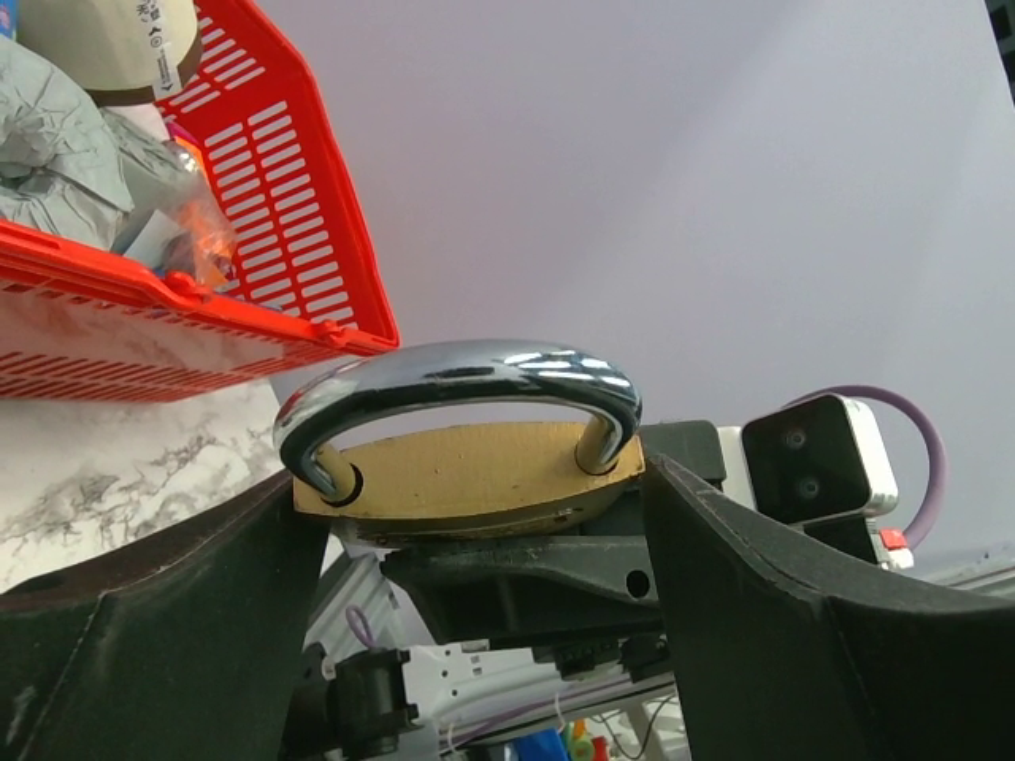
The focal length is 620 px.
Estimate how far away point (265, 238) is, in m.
0.610
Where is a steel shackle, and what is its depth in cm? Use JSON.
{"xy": [460, 370], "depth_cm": 8.0}
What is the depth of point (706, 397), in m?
0.793
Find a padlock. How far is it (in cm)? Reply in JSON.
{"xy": [468, 473], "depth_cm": 11.5}
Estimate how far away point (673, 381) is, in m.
0.794
